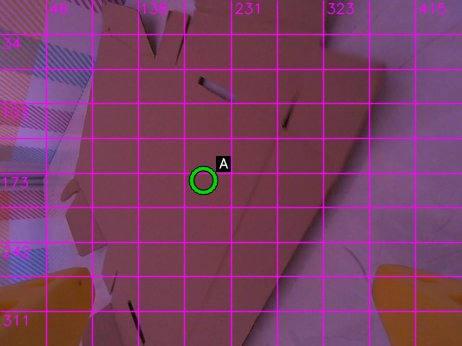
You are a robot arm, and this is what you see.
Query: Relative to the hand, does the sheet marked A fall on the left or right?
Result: left
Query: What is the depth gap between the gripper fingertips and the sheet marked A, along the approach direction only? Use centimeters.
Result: 15.0
